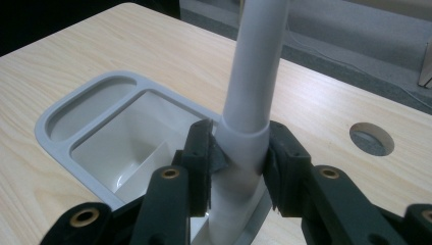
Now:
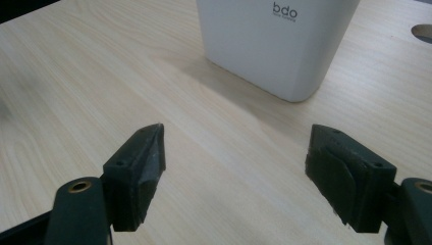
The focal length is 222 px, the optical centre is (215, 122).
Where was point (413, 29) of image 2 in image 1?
[351, 128]
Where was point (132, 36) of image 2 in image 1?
[21, 151]
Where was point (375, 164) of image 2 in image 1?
on the gripper
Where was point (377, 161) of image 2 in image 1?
on the gripper
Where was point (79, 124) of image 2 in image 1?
out of view
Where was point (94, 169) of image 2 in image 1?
out of view
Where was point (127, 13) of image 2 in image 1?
[23, 109]
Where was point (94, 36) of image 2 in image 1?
out of view
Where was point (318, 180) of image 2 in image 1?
on the gripper
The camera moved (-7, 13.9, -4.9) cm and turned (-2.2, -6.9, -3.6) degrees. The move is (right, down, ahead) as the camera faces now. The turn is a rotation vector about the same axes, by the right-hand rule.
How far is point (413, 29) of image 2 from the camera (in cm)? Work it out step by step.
Same point in image 1: (351, 128)
Lens distortion: small
Without the rotation = (351, 128) rotated by (2.2, 6.9, 3.6) degrees = (390, 130)
Parallax in y = 130 − 29 = 101 px
Pixels from centre = 130 − 122 = 8 px
Depth = (focal length × move down − pixels from centre × move ahead) ÷ parallax = (222 × 13.9 − 8 × (-4.9)) ÷ 101 = (3085.8 − (-39.2)) ÷ 101 = 3125 ÷ 101 = 30.9 cm
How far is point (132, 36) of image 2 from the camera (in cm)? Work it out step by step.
Same point in image 1: (21, 151)
Lens distortion: small
Without the rotation = (21, 151) rotated by (2.2, 6.9, 3.6) degrees = (63, 130)
Parallax in y = 130 − 36 = 94 px
Pixels from centre = 130 − 122 = 8 px
Depth = (focal length × move down − pixels from centre × move ahead) ÷ parallax = (222 × 13.9 − 8 × (-4.9)) ÷ 94 = (3085.8 − (-39.2)) ÷ 94 = 3125 ÷ 94 = 33.2 cm
